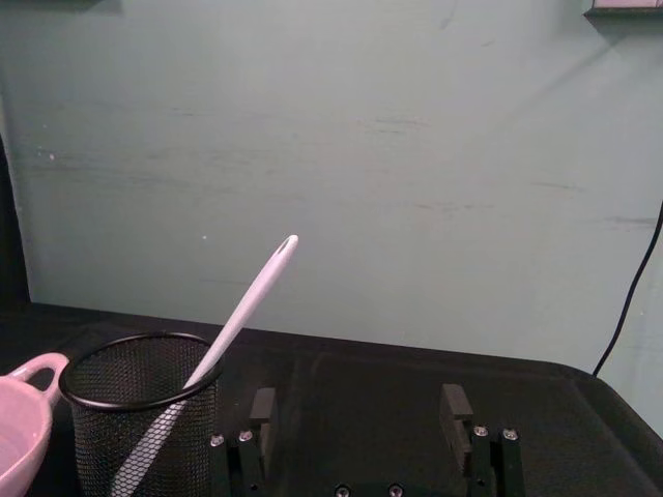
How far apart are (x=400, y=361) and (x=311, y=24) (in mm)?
589

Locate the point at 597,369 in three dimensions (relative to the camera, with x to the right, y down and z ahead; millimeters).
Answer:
(487, 219, 739)

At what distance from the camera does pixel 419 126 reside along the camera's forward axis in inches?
28.90

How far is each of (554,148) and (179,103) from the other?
69.4 centimetres

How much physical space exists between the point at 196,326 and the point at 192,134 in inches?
16.85

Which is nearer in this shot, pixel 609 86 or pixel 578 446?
pixel 578 446

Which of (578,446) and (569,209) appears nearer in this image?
(578,446)

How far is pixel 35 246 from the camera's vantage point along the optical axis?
0.883 m

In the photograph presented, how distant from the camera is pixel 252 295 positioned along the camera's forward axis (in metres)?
0.244

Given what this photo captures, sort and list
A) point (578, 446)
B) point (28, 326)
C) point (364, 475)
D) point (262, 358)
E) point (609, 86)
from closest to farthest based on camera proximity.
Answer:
1. point (364, 475)
2. point (578, 446)
3. point (262, 358)
4. point (28, 326)
5. point (609, 86)

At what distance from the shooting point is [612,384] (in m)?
0.833

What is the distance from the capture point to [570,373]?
1.542ft

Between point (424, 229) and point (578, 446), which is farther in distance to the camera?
point (424, 229)

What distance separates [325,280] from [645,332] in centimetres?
63.9

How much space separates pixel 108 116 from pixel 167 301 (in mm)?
392

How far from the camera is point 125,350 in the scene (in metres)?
0.273

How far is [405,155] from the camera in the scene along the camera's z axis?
0.749 meters

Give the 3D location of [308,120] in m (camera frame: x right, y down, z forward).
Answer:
(-0.042, -0.238, 0.753)

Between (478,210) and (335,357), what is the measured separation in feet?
1.461

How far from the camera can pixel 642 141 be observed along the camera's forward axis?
70.3 cm

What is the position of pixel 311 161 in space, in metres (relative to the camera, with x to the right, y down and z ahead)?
(-0.037, -0.167, 0.771)

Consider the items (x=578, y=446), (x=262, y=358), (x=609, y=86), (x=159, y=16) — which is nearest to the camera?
(x=578, y=446)

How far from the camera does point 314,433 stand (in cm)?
35.7
